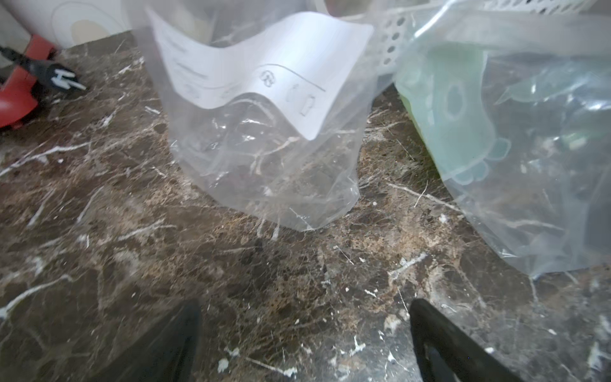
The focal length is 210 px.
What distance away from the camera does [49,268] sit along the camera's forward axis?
213 mm

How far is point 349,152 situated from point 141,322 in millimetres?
259

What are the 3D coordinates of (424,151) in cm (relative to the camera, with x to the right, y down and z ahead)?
(14.2, -4.3, 25.0)

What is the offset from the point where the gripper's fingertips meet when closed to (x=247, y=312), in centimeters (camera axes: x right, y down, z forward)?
(-5.0, 5.2, 9.7)

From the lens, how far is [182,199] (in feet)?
0.778

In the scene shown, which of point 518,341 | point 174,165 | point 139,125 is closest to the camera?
point 518,341

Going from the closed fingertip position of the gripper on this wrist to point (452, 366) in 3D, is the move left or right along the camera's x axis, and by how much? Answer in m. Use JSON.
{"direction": "right", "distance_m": 0.049}

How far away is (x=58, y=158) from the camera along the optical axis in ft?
0.869

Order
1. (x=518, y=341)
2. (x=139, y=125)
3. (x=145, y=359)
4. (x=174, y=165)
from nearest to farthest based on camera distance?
(x=145, y=359), (x=518, y=341), (x=174, y=165), (x=139, y=125)

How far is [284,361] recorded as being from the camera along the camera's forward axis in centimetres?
17.7

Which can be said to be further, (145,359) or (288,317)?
(288,317)

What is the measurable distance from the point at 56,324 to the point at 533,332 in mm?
418

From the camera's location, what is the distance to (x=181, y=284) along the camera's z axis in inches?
7.99

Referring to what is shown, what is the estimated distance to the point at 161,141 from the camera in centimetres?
26.9

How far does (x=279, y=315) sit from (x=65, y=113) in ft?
1.257

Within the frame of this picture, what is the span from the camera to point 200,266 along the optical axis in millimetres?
209

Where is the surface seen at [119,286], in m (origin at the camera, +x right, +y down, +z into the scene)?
(-0.176, 0.086, 0.204)

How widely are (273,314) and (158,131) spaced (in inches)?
9.90

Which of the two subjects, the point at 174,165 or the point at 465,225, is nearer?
the point at 465,225

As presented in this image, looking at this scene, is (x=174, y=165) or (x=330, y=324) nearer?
(x=330, y=324)

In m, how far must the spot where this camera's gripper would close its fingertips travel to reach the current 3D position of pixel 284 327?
0.111

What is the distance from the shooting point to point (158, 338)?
7.2cm

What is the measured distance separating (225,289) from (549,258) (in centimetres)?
30.3

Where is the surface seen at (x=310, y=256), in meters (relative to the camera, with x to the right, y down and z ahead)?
(0.007, 0.060, 0.208)

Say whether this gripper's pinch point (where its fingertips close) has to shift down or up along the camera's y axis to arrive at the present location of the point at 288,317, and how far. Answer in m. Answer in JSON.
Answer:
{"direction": "down", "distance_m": 0.055}

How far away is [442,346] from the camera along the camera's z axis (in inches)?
2.88

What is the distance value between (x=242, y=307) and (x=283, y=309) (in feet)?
0.122
